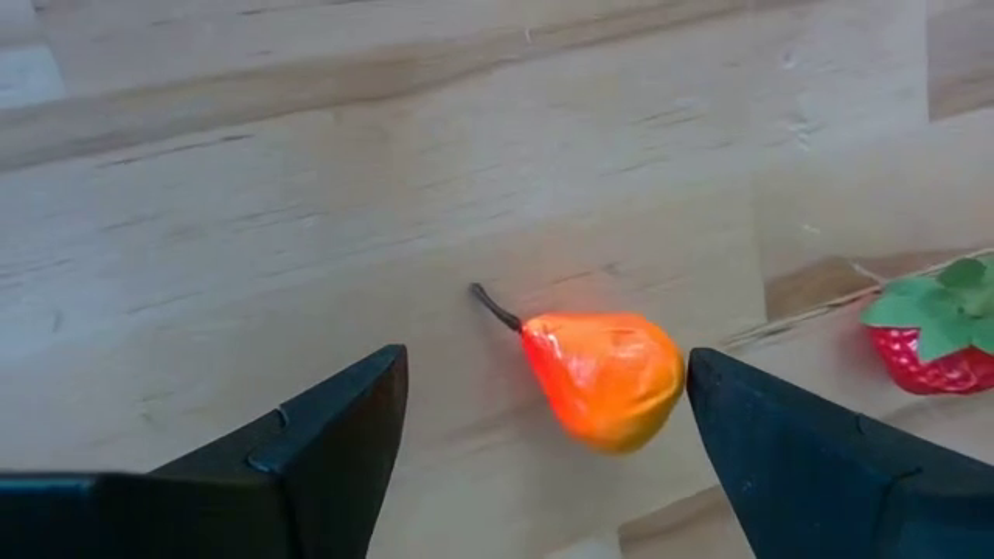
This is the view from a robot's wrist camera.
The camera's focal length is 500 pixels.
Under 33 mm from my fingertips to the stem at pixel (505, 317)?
yes
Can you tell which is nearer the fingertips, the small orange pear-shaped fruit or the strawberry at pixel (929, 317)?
the small orange pear-shaped fruit
